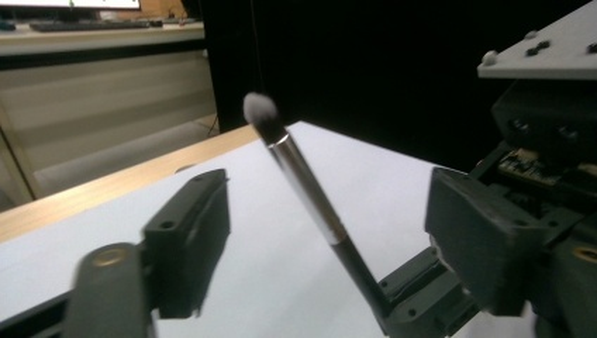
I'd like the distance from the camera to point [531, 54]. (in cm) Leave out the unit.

12.2

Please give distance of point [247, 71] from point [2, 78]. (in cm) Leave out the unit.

87.6

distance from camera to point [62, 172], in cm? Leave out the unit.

139.4

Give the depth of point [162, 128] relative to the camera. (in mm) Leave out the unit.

1625

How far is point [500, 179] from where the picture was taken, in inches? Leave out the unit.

6.1

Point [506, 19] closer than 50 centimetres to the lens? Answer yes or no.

no

